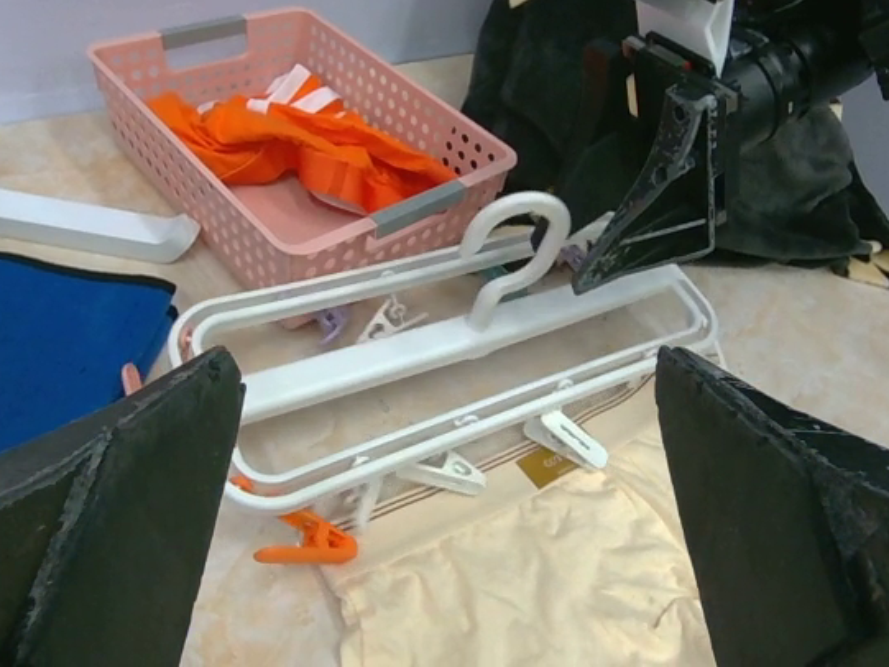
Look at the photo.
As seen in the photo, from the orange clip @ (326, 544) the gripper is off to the right.
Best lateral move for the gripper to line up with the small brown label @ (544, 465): right.
